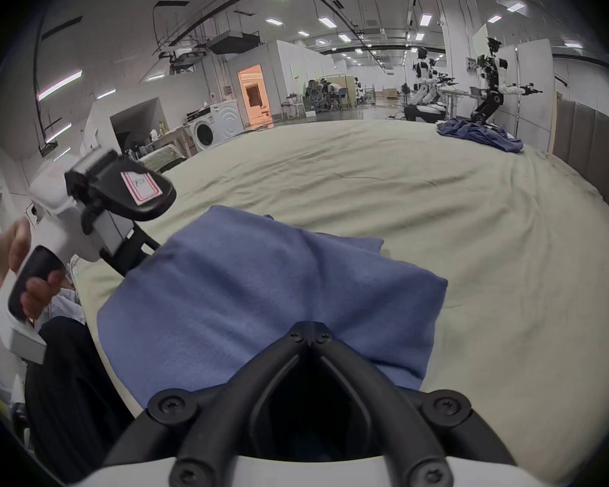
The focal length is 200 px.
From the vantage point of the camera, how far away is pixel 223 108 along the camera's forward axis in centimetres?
224.7

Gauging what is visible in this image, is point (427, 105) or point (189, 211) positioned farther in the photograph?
point (427, 105)

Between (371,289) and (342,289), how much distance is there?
1.6cm

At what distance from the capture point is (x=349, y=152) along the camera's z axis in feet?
1.26

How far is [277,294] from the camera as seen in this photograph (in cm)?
11.7

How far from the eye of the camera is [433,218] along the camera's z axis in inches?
7.29

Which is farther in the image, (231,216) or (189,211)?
(189,211)

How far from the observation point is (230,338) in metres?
0.11

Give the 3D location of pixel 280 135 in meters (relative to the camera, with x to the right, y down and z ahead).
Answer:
(-0.099, -0.434, 0.722)

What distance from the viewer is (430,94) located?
2549 millimetres

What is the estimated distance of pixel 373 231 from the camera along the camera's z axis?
185 millimetres

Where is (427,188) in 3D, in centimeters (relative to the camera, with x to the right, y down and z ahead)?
(16.8, -7.6, 23.3)

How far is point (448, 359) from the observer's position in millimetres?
87

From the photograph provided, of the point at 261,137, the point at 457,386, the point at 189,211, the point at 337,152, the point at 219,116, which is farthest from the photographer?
the point at 219,116

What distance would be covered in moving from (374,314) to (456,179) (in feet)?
0.94

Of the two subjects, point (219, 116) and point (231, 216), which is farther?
point (219, 116)

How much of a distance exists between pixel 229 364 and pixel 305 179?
10.81 inches

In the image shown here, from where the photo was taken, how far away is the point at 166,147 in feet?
4.40

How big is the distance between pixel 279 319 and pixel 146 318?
0.340 feet

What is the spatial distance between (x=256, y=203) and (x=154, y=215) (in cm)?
15.5

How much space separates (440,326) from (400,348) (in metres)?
0.04

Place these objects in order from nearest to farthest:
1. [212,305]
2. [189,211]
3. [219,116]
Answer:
1. [212,305]
2. [189,211]
3. [219,116]

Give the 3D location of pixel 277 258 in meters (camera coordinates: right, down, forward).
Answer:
(-0.017, 0.010, 0.129)
